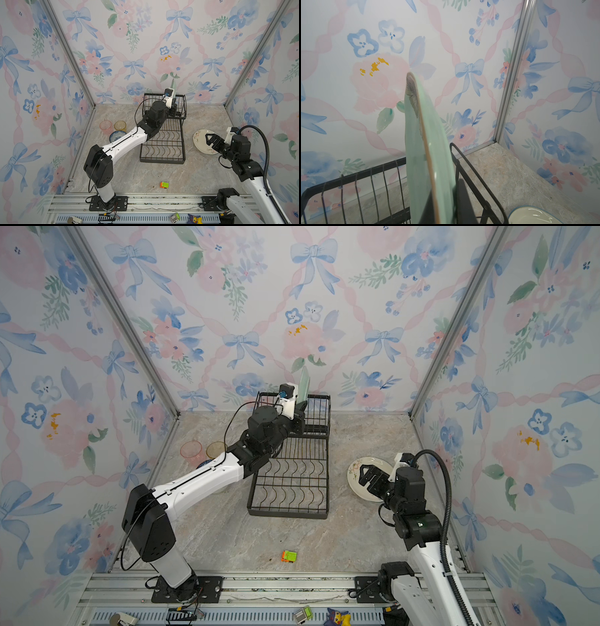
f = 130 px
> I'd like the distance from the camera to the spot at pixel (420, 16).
0.356 m
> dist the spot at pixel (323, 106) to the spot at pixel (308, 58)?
0.106 m
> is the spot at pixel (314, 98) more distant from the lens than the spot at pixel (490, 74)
no
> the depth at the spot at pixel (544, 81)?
0.525 m
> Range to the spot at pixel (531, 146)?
0.615 m
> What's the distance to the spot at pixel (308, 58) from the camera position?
0.271 m
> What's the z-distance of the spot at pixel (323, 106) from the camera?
0.311 m
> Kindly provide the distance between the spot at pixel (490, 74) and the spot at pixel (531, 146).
0.384 m
